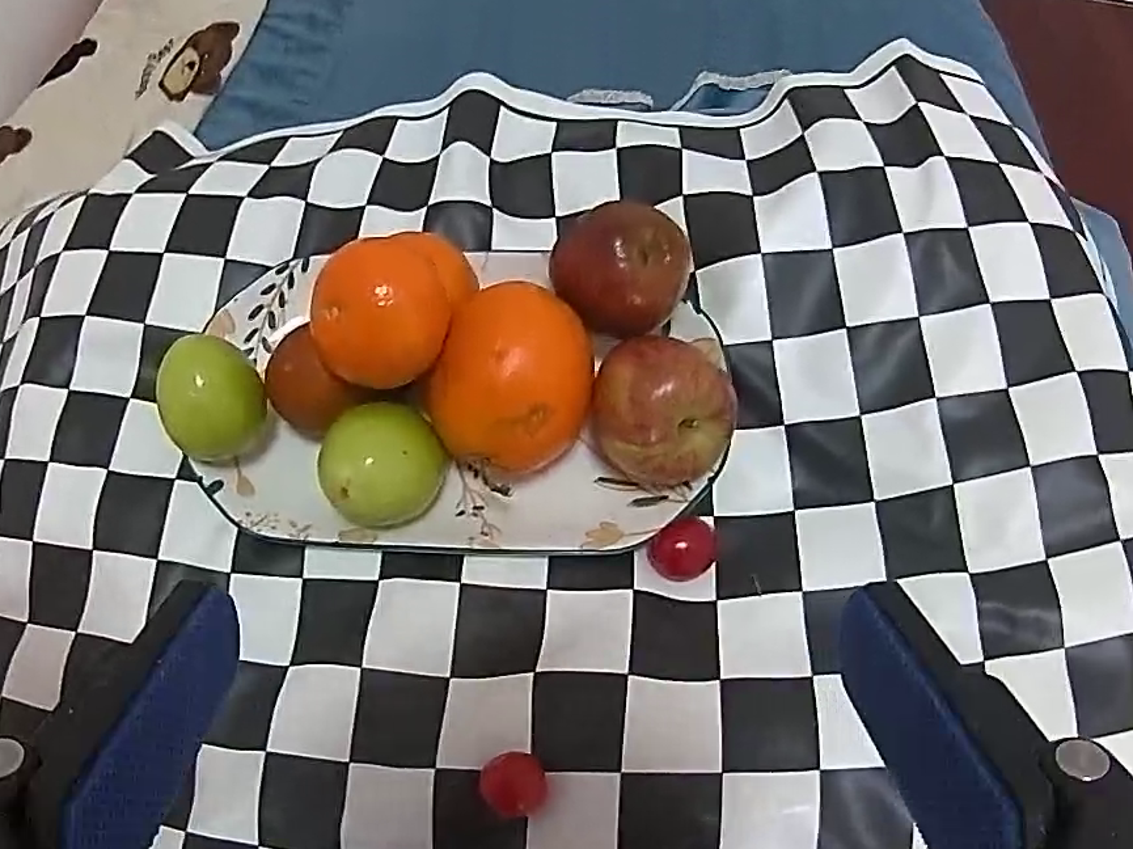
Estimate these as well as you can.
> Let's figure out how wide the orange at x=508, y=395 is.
2.6 in
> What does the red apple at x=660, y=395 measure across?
2.5 in
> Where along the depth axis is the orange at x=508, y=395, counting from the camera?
13.4 in
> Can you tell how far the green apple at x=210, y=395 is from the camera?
13.9 in
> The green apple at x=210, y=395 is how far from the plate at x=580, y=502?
7.2 in
